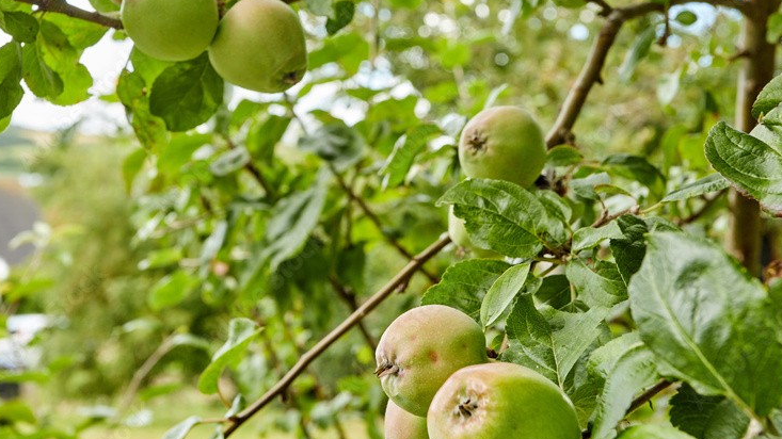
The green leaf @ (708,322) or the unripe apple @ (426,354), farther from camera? The unripe apple.
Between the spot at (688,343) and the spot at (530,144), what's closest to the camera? The spot at (688,343).
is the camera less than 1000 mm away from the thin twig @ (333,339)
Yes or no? Yes.
